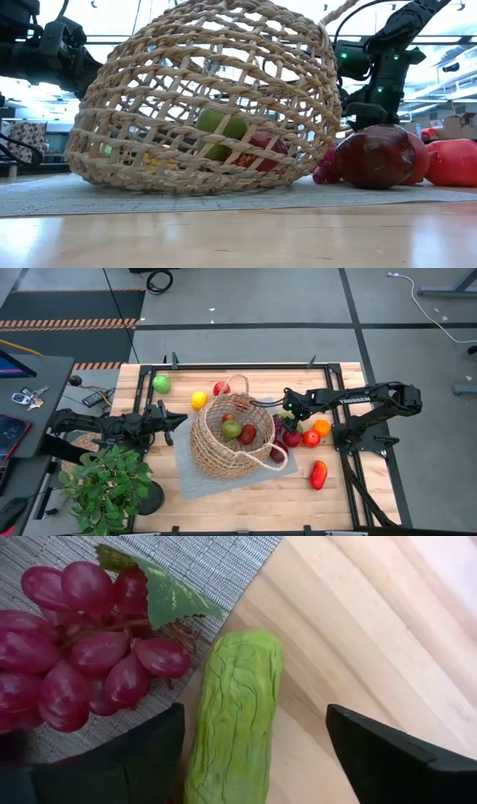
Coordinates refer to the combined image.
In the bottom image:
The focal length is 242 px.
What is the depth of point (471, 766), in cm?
5.6
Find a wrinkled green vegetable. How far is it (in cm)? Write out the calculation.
Position in the image: (235, 715)
Endpoints: (199, 713), (271, 722)
Span in the image = √((271 − 199)² + (722 − 713)²) = 73 px
True span ≈ 3.2 cm
Depth = focal length × true span / span in the image = 242 × 3.2 / 73 = 10.6 cm
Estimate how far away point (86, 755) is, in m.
0.06
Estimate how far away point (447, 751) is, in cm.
6.5
